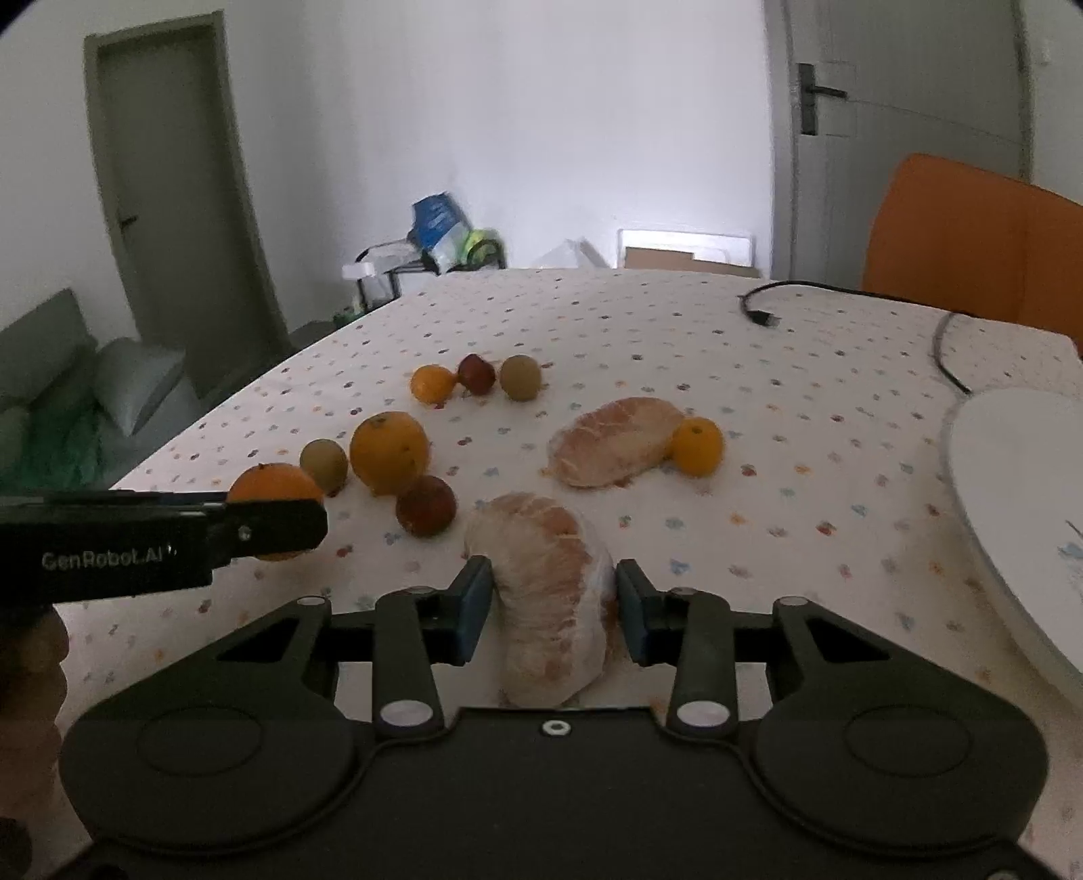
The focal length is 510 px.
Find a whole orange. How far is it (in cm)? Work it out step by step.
Pixel: (389, 447)
Edge pixels: (358, 478), (420, 425)
Apparent span = sqrt((420 - 358)^2 + (478 - 425)^2) = 82 px
Real span ≈ 3.9 cm
Depth = focal length * real span / apparent span = 510 * 3.9 / 82 = 24.3 cm
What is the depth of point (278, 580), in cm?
19.4
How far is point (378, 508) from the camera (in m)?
0.230
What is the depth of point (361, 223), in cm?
211.0
